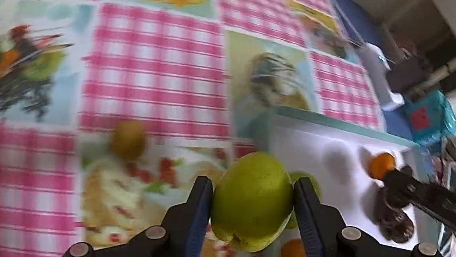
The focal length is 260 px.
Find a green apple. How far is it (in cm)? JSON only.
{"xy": [251, 211], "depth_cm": 10.0}
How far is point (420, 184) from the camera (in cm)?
16.7
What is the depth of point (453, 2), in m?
0.425
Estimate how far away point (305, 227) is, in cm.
9.1
